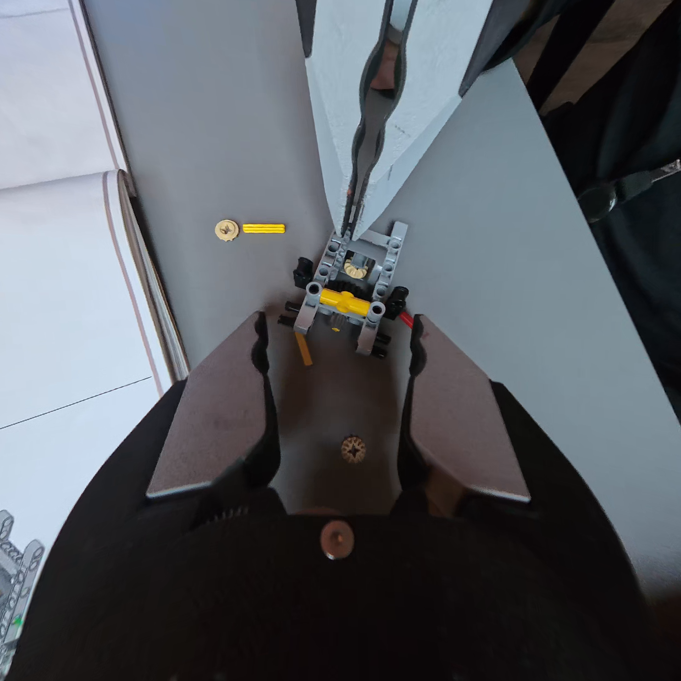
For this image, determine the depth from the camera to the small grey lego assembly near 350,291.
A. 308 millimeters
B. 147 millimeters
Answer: B. 147 millimeters
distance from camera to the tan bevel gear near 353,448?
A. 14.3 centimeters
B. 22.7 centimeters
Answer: A. 14.3 centimeters
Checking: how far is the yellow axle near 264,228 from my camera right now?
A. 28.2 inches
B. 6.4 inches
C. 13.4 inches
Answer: B. 6.4 inches
